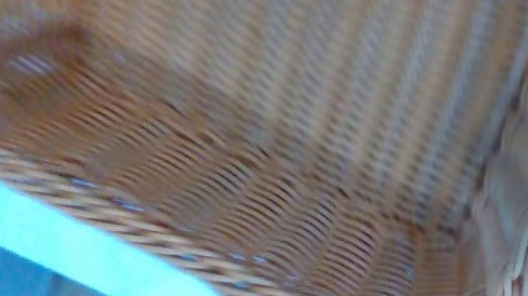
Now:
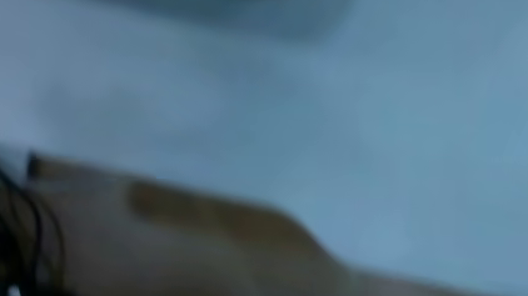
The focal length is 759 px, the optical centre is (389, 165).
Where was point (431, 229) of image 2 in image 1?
out of view
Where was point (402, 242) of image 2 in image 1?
out of view
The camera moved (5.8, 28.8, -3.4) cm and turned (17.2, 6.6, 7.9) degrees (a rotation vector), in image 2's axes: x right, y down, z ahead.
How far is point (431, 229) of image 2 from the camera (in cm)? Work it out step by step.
Match in image 1: out of view, so can't triangulate
Estimated depth ≈ 43.9 cm
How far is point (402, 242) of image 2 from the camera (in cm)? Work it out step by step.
Match in image 1: out of view, so can't triangulate
Estimated depth ≈ 43.9 cm
